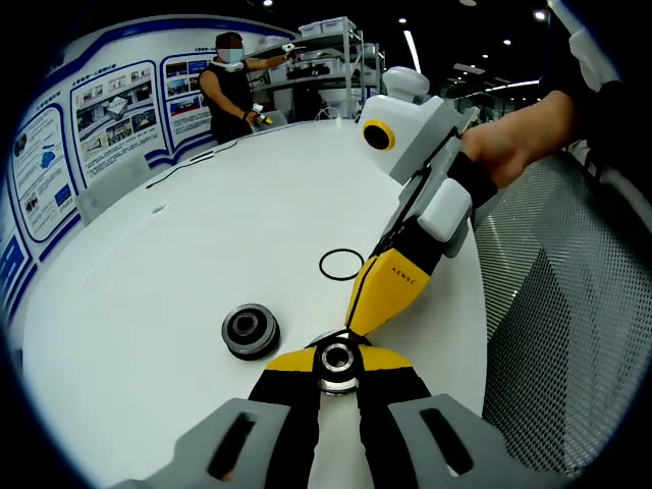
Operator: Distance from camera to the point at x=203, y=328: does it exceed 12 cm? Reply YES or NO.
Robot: YES
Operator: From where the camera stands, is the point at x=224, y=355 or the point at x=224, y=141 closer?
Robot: The point at x=224, y=355
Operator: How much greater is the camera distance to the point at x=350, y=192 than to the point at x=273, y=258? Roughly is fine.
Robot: 12 cm
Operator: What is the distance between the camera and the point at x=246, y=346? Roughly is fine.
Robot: 12 cm
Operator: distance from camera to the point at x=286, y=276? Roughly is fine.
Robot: 20 cm
